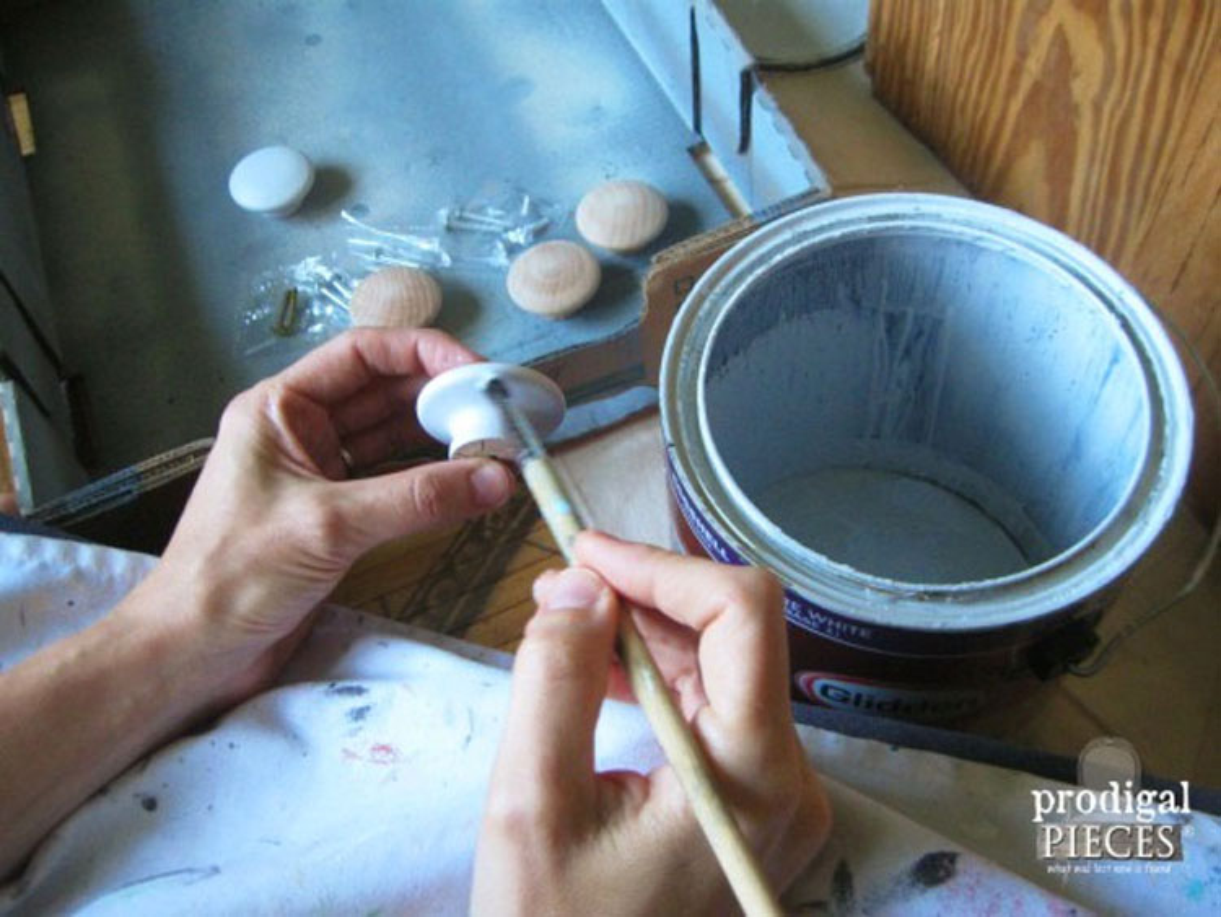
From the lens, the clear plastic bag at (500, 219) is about 686 mm away.
